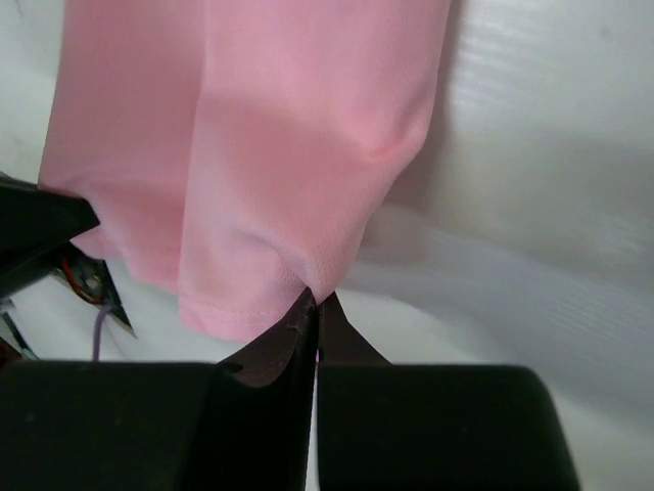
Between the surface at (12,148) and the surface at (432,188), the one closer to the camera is the surface at (432,188).
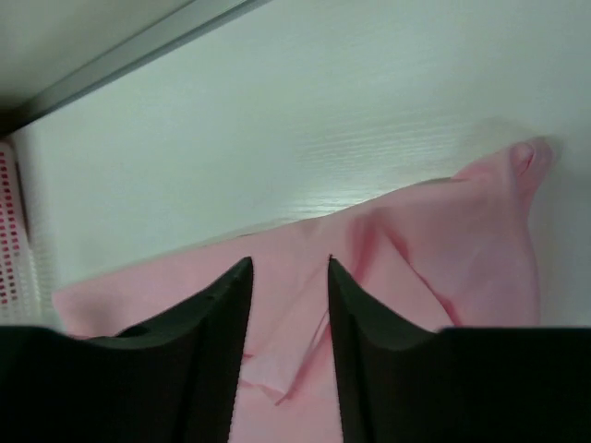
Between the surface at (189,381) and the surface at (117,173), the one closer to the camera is the surface at (189,381).
